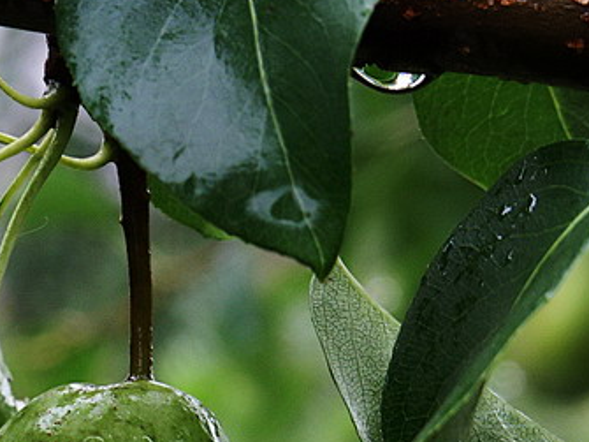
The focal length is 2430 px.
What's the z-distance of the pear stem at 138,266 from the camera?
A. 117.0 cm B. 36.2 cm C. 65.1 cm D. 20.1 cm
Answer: B.
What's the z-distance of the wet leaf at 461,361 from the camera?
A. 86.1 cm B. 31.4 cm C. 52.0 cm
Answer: B.
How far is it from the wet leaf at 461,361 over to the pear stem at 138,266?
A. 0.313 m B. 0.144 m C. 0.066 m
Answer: C.
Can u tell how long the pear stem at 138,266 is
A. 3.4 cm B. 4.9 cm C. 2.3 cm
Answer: A.
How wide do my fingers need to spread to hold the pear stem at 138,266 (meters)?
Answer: 0.003 m.
